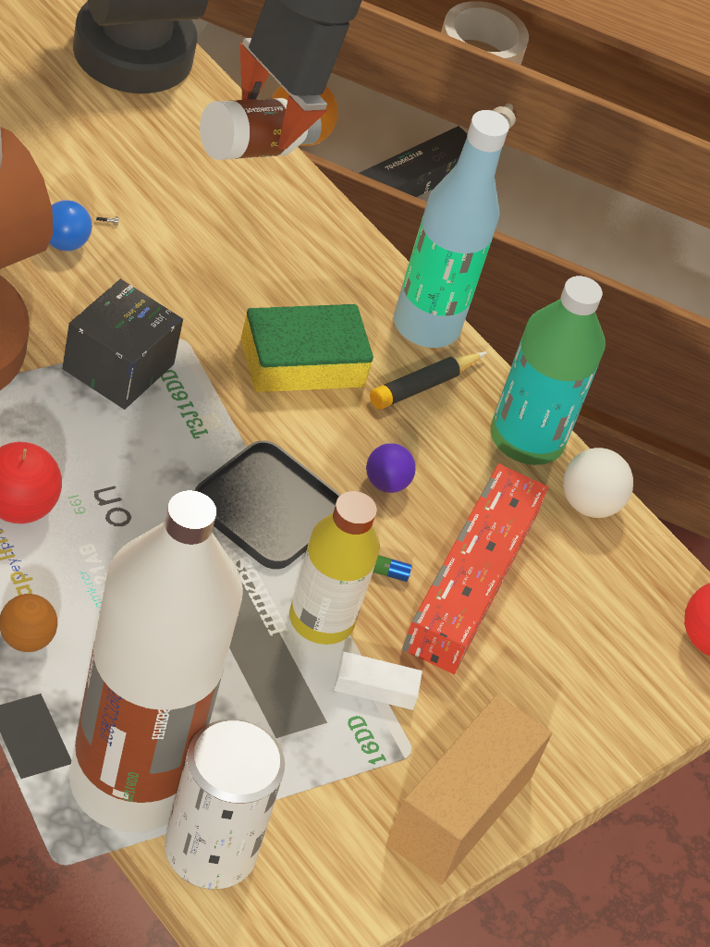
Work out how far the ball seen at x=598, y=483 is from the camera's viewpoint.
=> roughly 1.92 m
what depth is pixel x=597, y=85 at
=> roughly 2.79 m
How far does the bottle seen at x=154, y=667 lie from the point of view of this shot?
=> roughly 1.54 m
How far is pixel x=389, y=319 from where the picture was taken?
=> roughly 2.06 m
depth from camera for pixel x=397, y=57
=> roughly 2.67 m
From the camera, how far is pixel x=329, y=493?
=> roughly 1.92 m
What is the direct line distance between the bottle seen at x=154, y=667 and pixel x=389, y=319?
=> roughly 0.60 m
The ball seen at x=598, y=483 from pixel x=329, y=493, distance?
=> roughly 0.22 m
